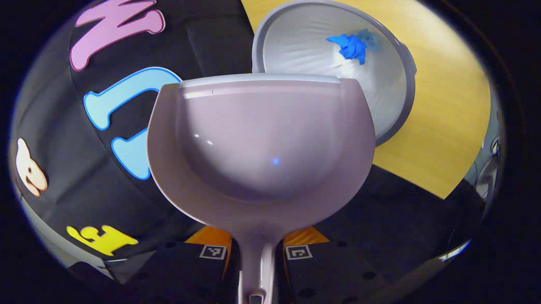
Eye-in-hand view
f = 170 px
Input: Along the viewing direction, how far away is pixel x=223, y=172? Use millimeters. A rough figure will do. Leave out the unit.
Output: 138
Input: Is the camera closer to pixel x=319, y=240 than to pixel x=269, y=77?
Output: Yes.
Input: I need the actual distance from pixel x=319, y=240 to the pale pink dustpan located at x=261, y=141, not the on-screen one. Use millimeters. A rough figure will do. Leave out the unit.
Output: 100
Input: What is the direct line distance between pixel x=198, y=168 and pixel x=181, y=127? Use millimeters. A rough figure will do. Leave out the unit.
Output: 46
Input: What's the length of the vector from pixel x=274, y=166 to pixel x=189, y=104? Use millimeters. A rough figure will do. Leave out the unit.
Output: 101
